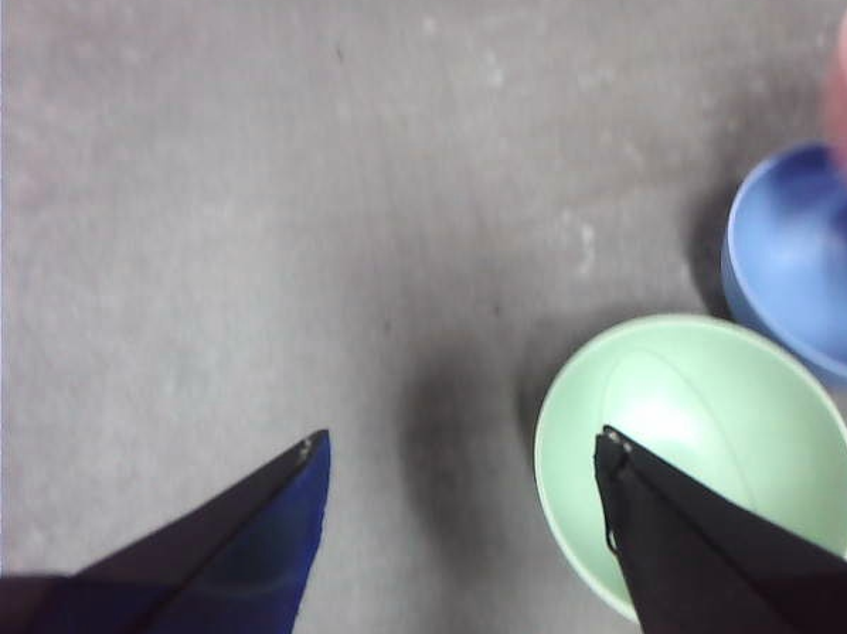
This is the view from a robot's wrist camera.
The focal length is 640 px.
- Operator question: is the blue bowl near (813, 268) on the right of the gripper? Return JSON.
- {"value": true}
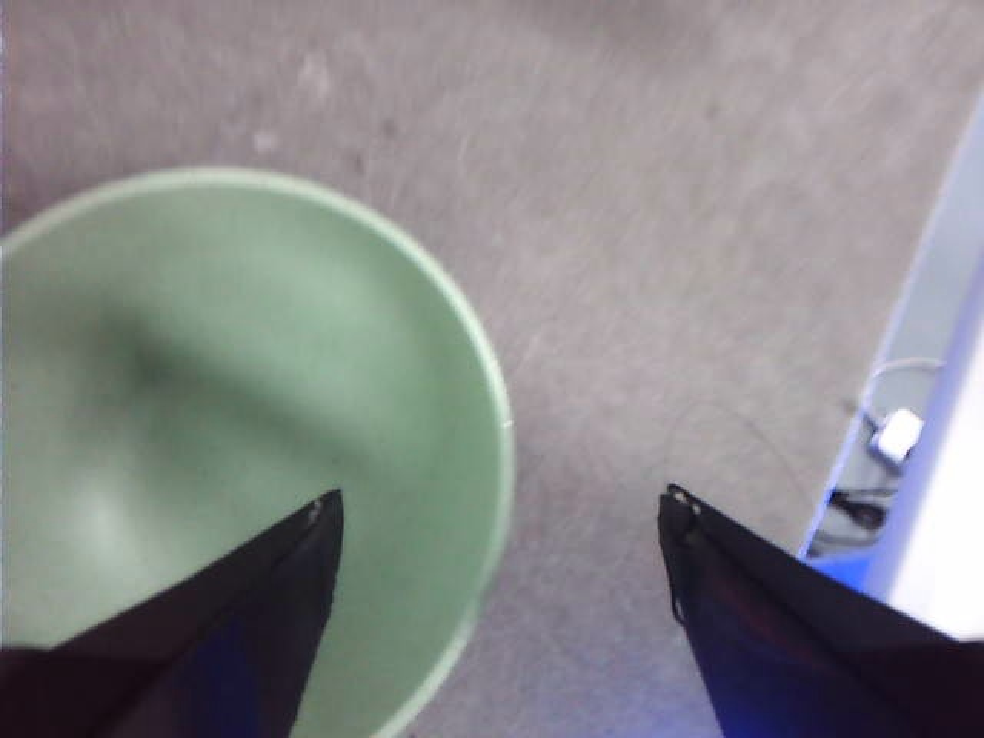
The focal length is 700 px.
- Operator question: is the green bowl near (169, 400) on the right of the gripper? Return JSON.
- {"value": false}
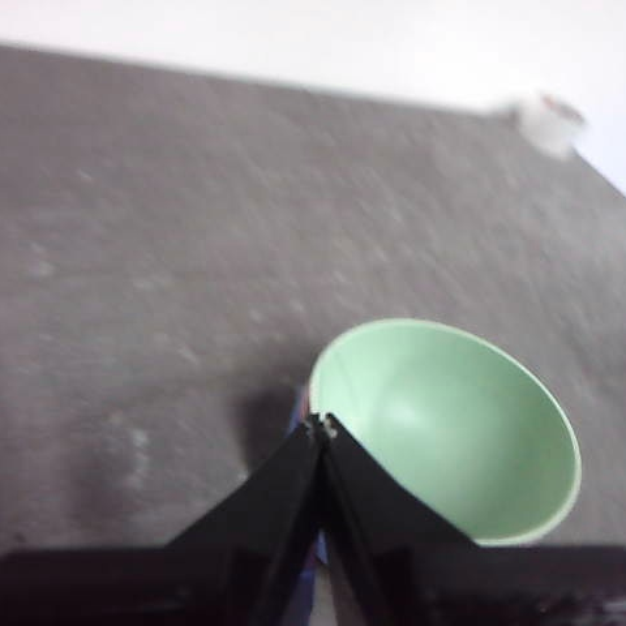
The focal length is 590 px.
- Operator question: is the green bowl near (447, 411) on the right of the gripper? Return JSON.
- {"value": true}
